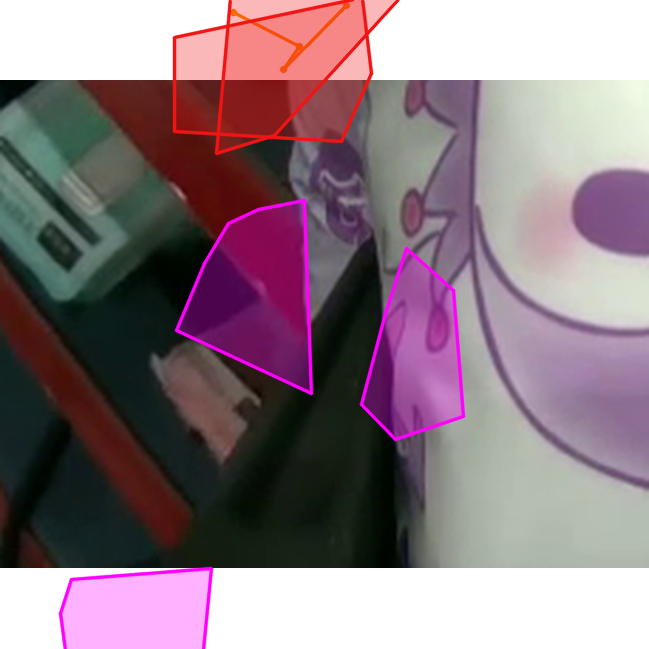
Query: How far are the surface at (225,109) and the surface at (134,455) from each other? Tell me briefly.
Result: Close to 0.426 m.
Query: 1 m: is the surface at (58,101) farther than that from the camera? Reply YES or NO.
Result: NO.
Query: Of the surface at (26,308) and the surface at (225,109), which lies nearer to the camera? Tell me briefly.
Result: It's the surface at (225,109).
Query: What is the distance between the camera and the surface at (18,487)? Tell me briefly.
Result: Depth: 1.162 m.
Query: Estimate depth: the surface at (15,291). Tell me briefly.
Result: It's about 0.855 m away.
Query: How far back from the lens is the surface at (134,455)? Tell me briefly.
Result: Somewhere near 0.801 m.
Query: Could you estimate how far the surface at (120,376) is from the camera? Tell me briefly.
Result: That's 0.828 m.
